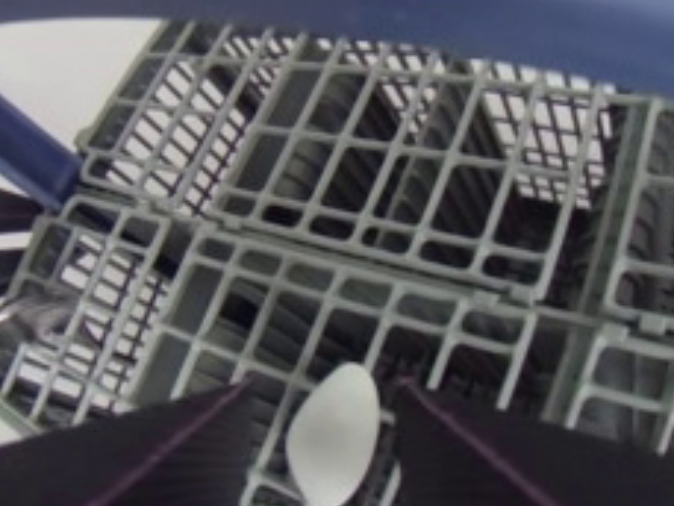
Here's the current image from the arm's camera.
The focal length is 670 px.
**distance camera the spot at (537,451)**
0.069 m

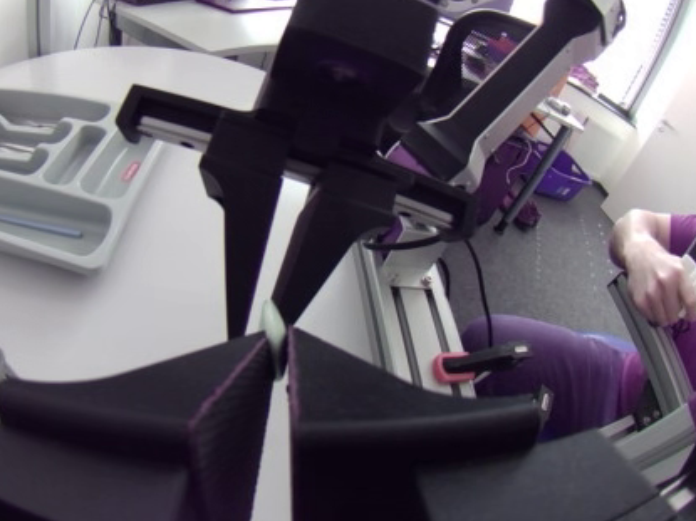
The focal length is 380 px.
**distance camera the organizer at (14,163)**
0.334 m

